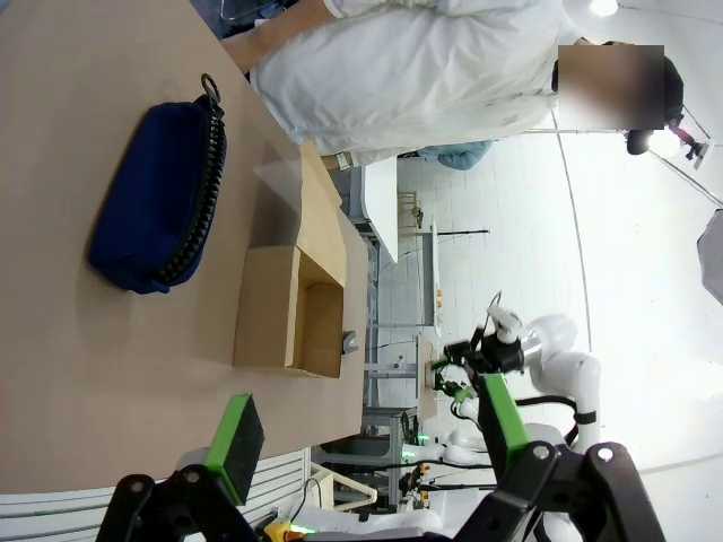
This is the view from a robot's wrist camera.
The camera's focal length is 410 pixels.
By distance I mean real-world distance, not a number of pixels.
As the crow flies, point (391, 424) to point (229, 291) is 2.2 meters.
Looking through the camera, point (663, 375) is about 3.4 meters away.
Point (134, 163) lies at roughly 0.4 meters from the camera.
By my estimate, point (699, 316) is 3.4 meters from the camera.
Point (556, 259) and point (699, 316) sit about 1.9 meters from each other.
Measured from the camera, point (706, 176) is 3.4 meters away.
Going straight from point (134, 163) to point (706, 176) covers 5.3 meters.
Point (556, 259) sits 4.1 meters from the camera.
